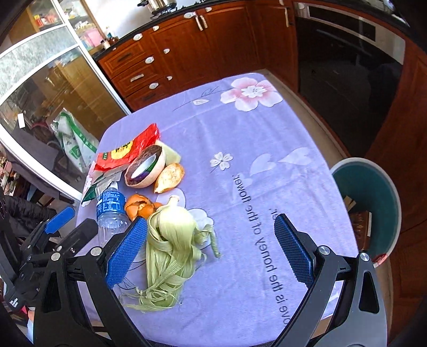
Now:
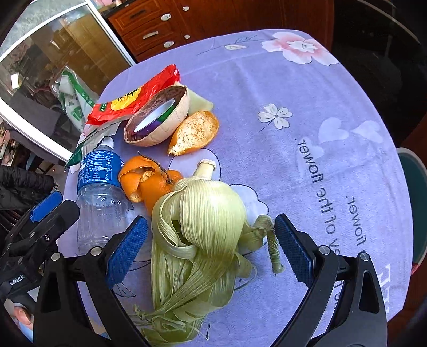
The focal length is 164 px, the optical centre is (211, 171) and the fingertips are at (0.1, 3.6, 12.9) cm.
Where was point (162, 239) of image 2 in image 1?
[151, 238]
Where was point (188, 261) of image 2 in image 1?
[168, 254]
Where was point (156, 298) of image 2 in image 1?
[149, 280]
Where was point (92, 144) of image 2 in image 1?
[103, 186]
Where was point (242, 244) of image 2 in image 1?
[197, 241]
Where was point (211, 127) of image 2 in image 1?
[179, 173]
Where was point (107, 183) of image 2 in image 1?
[117, 211]
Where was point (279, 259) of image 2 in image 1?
[216, 248]
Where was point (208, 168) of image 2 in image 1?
[174, 200]
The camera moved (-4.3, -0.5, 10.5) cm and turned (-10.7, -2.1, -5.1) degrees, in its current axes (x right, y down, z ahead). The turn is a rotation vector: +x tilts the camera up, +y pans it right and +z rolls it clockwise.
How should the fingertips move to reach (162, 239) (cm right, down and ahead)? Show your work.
Match in image 1: (151, 238)
Lens distortion: too large to triangulate
Depth ≈ 11.0 cm
Right of the camera ≈ -3.6 cm
Down from the camera ≈ 4.9 cm
From the fingertips = (right, down, depth) − fingertips = (-3.6, 4.9, 11.0) − (0.1, 3.6, 12.9) = (-3.7, 1.3, -1.9) cm
Would the fingertips close on that exact spot? maybe
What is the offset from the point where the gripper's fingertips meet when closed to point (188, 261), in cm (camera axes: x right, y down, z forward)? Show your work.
Match in image 1: (168, 254)
Lens distortion: noticeable, but triangulation still works here
Without the rotation = (168, 254) rotated by (10.7, 2.1, 5.1) degrees = (172, 214)
Disparity in y = 214 − 261 = -47 px
Pixels from centre = 214 − 171 = 43 px
Depth = (focal length × move down − pixels from centre × move ahead) / disparity = (164 × (-0.5) − 43 × 10.5) / (-47) = (-82 − 451.5) / (-47) = -533.5 / (-47) = 11.4 cm
Right of the camera ≈ -1.8 cm
Down from the camera ≈ 7.0 cm
From the fingertips = (right, down, depth) − fingertips = (-1.8, 7.0, 11.4) − (0.1, 3.6, 12.9) = (-1.9, 3.4, -1.5) cm
Would the fingertips close on that exact spot? no
